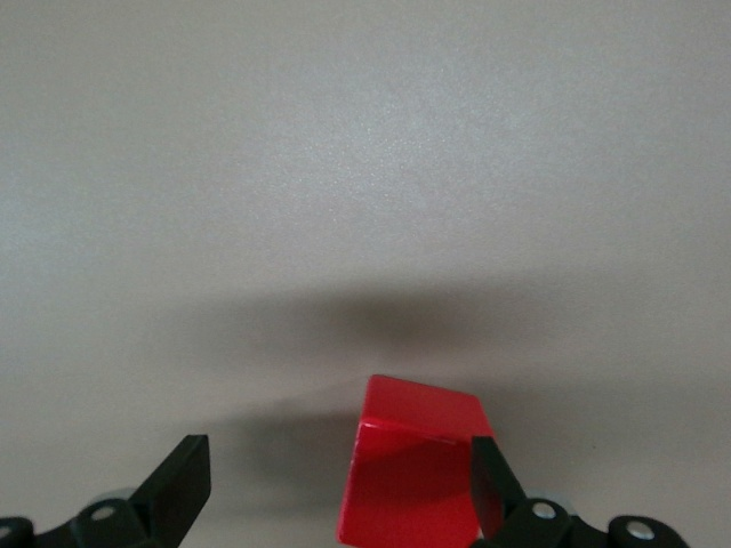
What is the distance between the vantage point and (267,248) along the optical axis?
0.629 feet

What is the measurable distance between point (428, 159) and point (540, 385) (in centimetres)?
10.9

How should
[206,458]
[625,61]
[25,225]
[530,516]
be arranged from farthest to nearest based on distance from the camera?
[25,225] > [625,61] > [206,458] > [530,516]

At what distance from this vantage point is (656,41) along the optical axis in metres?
0.174

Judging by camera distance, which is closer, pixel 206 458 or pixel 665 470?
pixel 206 458

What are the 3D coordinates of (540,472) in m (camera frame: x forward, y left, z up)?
(0.197, -0.077, -0.087)

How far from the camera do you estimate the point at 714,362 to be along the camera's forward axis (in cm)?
18.8

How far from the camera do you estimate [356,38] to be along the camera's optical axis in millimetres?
180

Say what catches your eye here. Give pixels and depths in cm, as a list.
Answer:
- red block (414, 473): 15.1 cm

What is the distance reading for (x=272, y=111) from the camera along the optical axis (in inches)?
7.28

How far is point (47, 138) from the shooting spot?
0.191 metres

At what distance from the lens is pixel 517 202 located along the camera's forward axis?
0.184m

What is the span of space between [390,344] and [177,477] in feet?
0.321

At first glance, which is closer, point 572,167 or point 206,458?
point 206,458

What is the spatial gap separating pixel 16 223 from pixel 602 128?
25.6 cm

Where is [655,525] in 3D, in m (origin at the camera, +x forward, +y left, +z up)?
(0.096, -0.062, -0.054)

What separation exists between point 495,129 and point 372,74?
5.5 cm

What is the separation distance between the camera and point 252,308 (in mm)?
195
